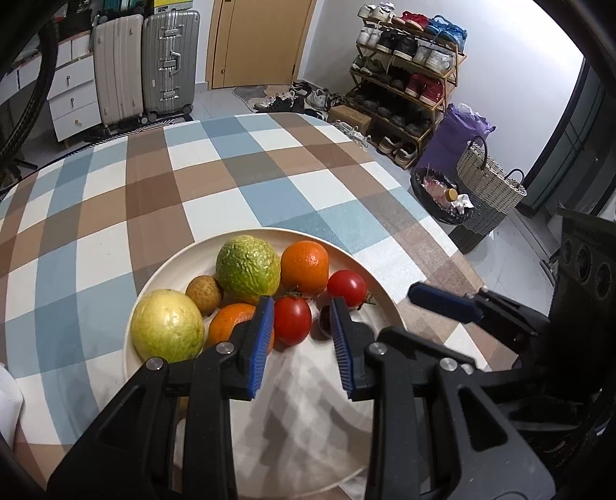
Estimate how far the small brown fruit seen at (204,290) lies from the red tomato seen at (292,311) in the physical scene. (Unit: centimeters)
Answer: 6.0 cm
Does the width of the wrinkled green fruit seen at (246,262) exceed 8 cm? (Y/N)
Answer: N
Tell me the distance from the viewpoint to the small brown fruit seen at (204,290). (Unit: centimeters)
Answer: 14.5 cm
